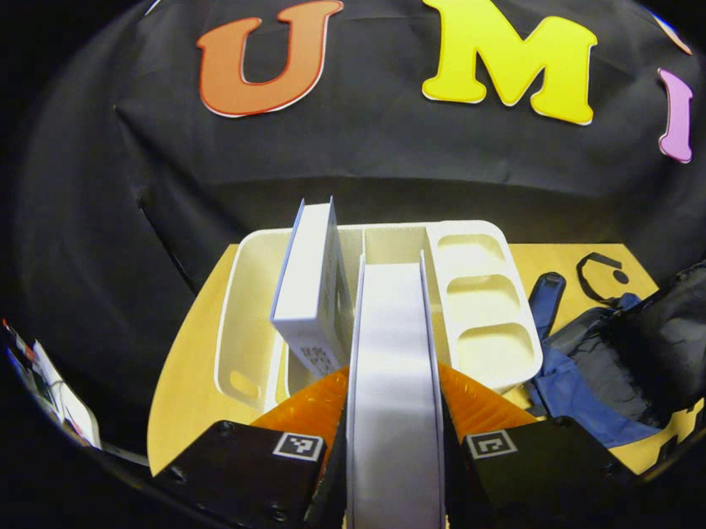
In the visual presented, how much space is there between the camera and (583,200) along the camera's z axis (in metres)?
0.41

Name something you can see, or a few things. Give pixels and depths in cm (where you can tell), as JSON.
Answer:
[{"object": "wooden table", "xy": [184, 395]}, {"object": "white book", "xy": [393, 387], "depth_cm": 11.1}, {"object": "white bookshelf", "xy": [482, 295], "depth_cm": 26.8}]

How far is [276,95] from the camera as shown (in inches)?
15.11

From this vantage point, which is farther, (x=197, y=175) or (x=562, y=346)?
(x=197, y=175)

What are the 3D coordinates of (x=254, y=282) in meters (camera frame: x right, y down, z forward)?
(-0.137, 0.029, 0.350)

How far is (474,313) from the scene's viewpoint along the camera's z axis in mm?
250

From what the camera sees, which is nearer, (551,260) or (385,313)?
(385,313)

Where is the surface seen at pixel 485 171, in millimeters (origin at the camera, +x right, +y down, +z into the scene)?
(252, -207, 442)

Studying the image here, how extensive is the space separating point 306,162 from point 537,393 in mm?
595

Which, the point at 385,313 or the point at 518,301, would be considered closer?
the point at 385,313

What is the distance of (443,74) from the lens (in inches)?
13.10

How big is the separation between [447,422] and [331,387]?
0.191ft

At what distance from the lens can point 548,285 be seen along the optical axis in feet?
1.42

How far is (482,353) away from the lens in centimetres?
23.2

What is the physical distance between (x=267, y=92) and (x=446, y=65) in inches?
12.92

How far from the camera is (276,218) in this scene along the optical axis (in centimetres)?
58.0

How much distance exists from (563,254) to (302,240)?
0.62 metres

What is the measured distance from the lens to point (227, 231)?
2.077ft
